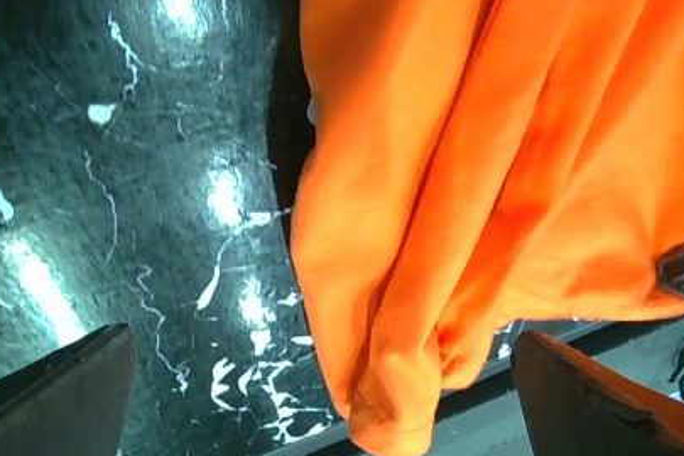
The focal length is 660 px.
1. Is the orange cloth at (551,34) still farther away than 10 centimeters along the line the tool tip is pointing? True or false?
false
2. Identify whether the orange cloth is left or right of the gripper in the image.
right
